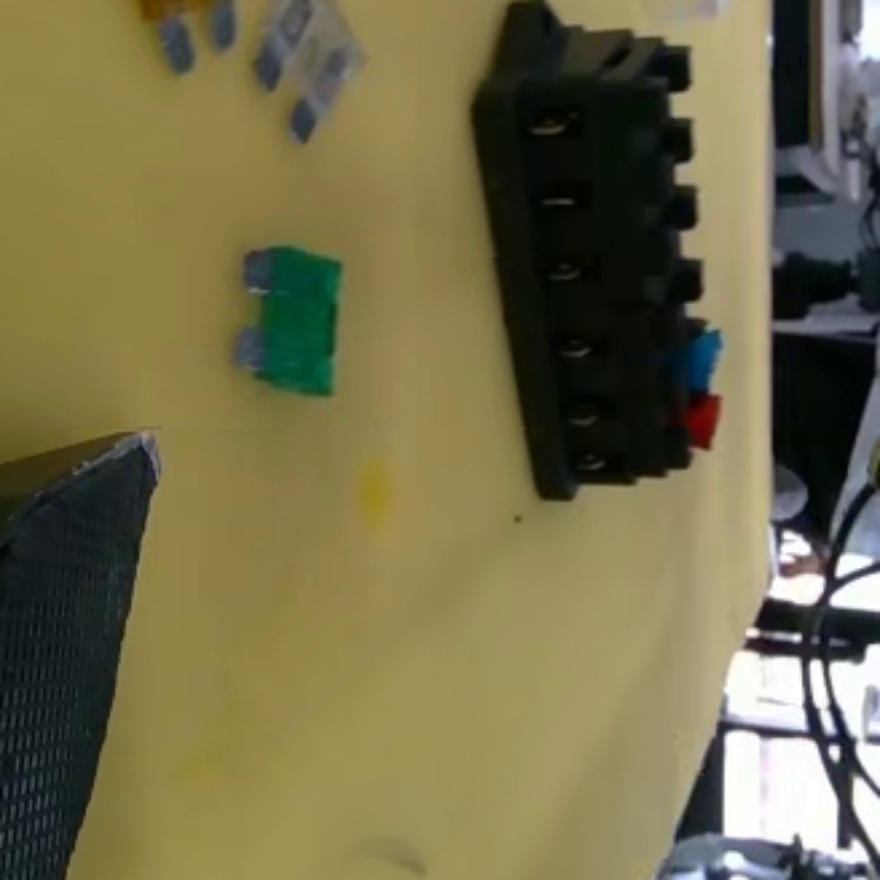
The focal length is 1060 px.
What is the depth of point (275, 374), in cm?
12.8
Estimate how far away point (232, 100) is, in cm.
11.9
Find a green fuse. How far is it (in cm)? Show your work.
Pixel: (288, 352)
Edge pixels: (281, 387), (293, 248)
Size in pixels = √((293 - 281)² + (387 - 248)²) = 140 px
Physical size ≈ 1.8 cm
Depth = focal length × physical size / size in pixels = 1060 × 1.8 / 140 = 13.6 cm
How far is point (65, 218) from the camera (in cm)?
9.6
